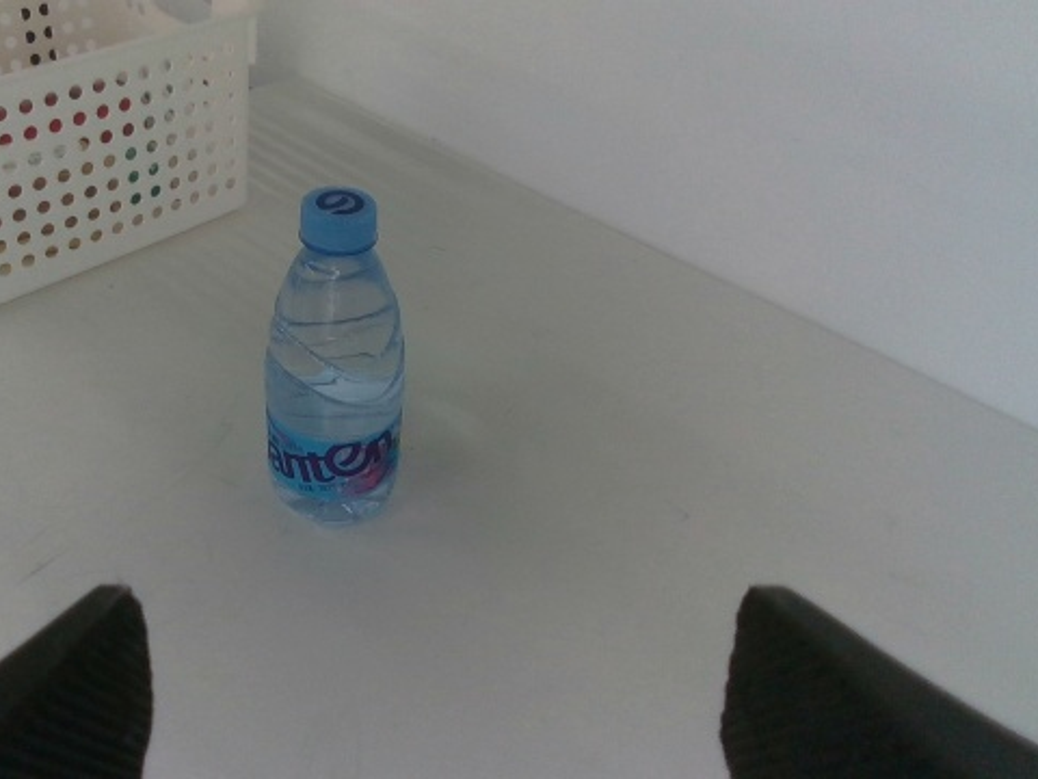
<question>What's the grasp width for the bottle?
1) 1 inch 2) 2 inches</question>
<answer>2</answer>
